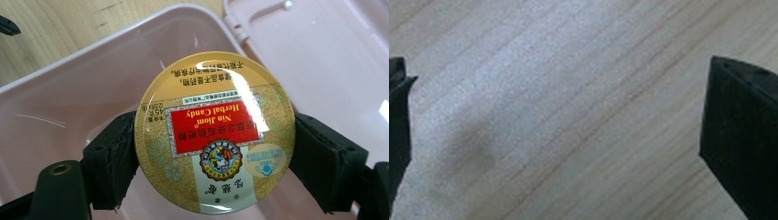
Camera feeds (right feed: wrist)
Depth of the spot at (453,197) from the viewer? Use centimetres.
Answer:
13.0
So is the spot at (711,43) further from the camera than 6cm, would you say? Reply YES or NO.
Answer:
YES
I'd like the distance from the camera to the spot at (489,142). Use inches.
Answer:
5.2
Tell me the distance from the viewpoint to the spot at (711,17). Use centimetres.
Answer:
14.4
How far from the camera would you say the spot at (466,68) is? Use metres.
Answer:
0.134
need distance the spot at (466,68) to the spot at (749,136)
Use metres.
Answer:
0.080
